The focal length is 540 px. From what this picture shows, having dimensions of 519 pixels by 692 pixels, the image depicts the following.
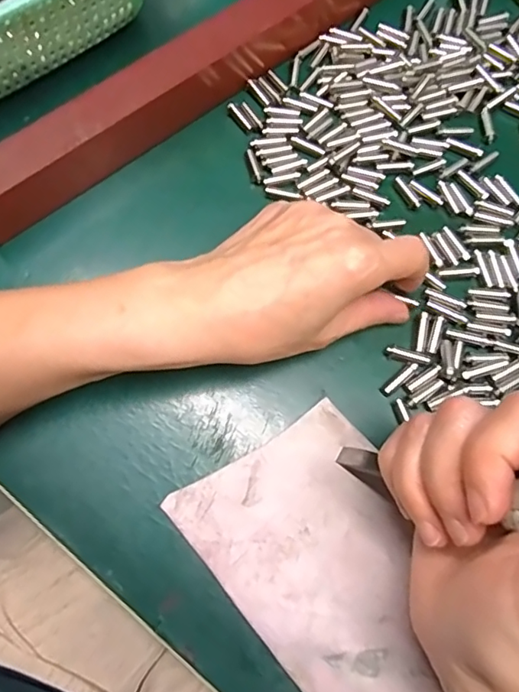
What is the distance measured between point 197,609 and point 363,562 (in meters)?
0.074

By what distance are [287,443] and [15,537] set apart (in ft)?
0.871

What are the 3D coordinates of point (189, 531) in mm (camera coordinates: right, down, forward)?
(-31, 80, 244)

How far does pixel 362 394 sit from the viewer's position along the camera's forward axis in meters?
0.271

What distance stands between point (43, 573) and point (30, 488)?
0.176 m

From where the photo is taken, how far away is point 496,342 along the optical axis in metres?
0.274

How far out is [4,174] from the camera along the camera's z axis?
24.4 cm

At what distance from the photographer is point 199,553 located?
24.3 centimetres

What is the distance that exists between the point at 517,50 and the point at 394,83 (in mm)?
84

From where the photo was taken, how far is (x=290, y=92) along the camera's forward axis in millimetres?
308

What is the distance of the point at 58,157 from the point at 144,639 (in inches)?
13.59

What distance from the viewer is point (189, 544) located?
243 mm

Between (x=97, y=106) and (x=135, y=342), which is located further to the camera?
(x=97, y=106)

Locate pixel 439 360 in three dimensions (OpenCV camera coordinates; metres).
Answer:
(0.087, 0.006, 0.271)

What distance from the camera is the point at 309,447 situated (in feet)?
0.851

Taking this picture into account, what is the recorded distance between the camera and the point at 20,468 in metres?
0.250

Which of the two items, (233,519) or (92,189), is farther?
(92,189)

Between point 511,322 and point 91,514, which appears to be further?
point 511,322

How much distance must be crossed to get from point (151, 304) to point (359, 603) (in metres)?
0.154

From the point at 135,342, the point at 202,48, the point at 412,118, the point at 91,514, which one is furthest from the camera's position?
the point at 412,118

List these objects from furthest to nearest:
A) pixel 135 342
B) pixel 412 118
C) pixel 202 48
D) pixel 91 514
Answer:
pixel 412 118 → pixel 202 48 → pixel 91 514 → pixel 135 342

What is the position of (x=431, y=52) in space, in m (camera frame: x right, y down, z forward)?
(0.106, -0.182, 0.321)

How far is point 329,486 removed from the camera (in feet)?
0.840
